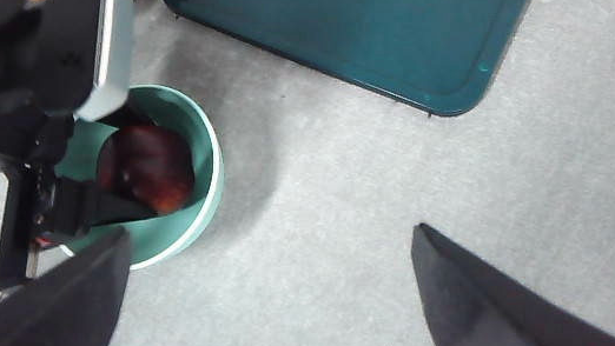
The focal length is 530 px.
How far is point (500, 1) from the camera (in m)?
0.369
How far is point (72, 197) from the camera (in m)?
0.281
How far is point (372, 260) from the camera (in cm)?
33.3
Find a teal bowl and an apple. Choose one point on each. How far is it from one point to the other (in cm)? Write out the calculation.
Teal bowl: at (160, 237), depth ~ 35.0 cm
Apple: at (145, 166), depth ~ 32.3 cm
Offset across the image ~ 4.9 cm
Depth offset = 35.0 - 32.3 = 2.7 cm
Total distance = sqrt(offset across the image**2 + depth offset**2) = sqrt(4.9**2 + 2.7**2) = 5.6 cm
